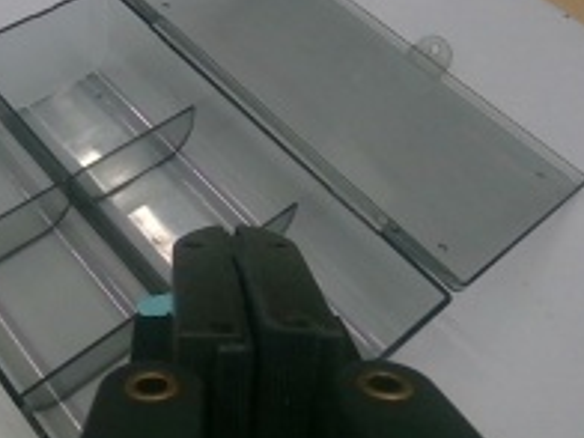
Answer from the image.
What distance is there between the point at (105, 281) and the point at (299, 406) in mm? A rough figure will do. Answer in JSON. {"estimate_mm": 173}
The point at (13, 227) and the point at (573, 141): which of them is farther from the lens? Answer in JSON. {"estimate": "point at (573, 141)"}
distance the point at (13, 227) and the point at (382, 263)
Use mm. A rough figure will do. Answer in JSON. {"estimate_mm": 130}
